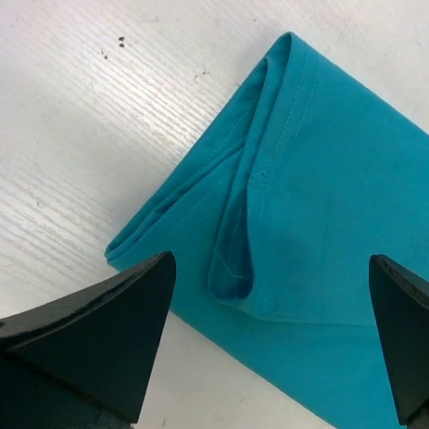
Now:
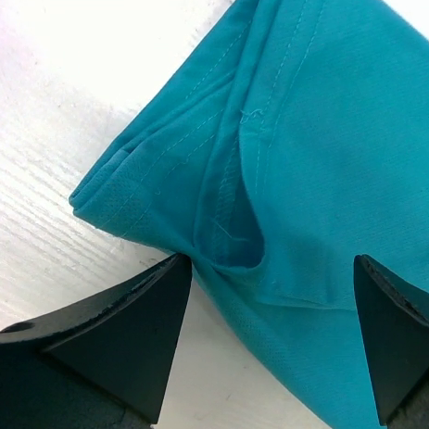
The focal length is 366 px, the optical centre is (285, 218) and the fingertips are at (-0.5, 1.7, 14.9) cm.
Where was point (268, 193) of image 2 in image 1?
[269, 235]
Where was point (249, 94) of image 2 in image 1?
[255, 160]
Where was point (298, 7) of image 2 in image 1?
[293, 93]
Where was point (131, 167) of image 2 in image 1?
[164, 221]
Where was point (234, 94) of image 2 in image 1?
[244, 160]
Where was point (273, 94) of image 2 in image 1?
[274, 158]
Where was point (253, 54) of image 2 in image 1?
[258, 129]
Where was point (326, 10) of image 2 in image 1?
[314, 93]
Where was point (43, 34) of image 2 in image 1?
[93, 119]
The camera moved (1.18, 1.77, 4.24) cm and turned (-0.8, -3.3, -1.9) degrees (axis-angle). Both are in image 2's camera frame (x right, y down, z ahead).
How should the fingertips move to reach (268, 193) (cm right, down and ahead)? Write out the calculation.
Match in image 1: (269, 235)
Lens distortion: small
Corrected for the turn = (269, 235) rotated by (0.8, 3.3, 1.9) degrees = (290, 230)
Disparity in y = 230 - 193 = 37 px
Pixels from centre = 230 - 218 = 12 px
Depth = (focal length * move down - pixels from centre * move ahead) / disparity = (366 * 1.77 - 12 * 4.24) / 37 = (647.82 - 50.88) / 37 = 596.94 / 37 = 16.1 cm
Right of the camera = (x - centre x) * depth / focal length = (268 - 285) * 16.1 / 366 = -0.7 cm
Down from the camera = (y - centre y) * depth / focal length = (193 - 218) * 16.1 / 366 = -1.1 cm
Offset = (right, down, depth) - fingertips = (-0.7, -1.1, 16.1) - (-0.5, 1.7, 14.9) = (-0.2, -2.8, 1.2) cm
If I closed now, would that point be between the fingertips? no
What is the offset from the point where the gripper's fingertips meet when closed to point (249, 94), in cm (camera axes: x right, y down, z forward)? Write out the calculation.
Match in image 1: (255, 160)
Lens distortion: small
Corrected for the turn = (255, 160) rotated by (0.8, 3.3, 1.9) degrees = (278, 154)
Disparity in y = 154 - 94 = 60 px
Pixels from centre = 154 - 218 = -64 px
Depth = (focal length * move down - pixels from centre * move ahead) / disparity = (366 * 1.77 - (-64) * 4.24) / 60 = (647.82 - (-271.36)) / 60 = 919.18 / 60 = 15.3 cm
Right of the camera = (x - centre x) * depth / focal length = (249 - 285) * 15.3 / 366 = -1.5 cm
Down from the camera = (y - centre y) * depth / focal length = (94 - 218) * 15.3 / 366 = -5.2 cm
Offset = (right, down, depth) - fingertips = (-1.5, -5.2, 15.3) - (-0.5, 1.7, 14.9) = (-1.0, -6.9, 0.4) cm
If I closed now, would that point be between the fingertips? no
